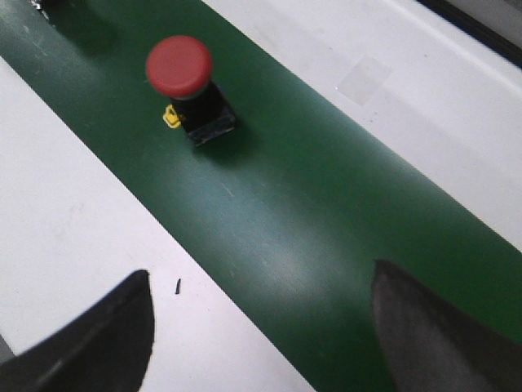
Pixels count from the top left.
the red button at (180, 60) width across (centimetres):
3
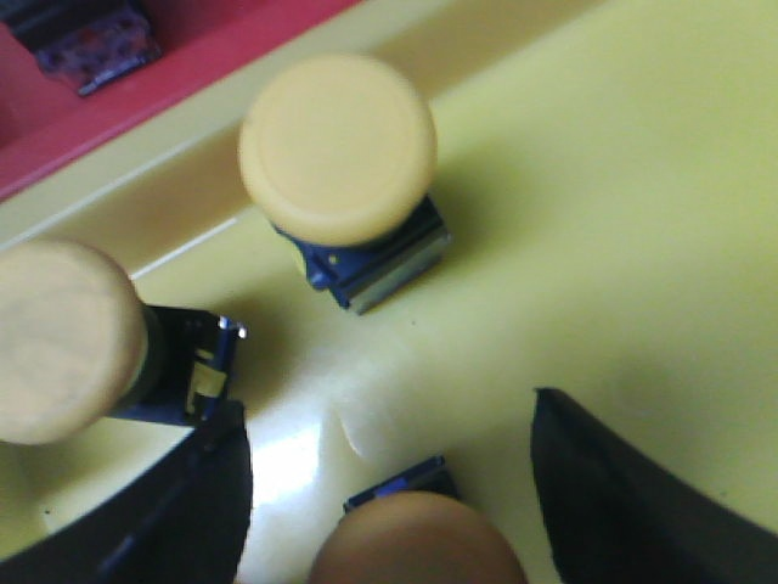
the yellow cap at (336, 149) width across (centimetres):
4
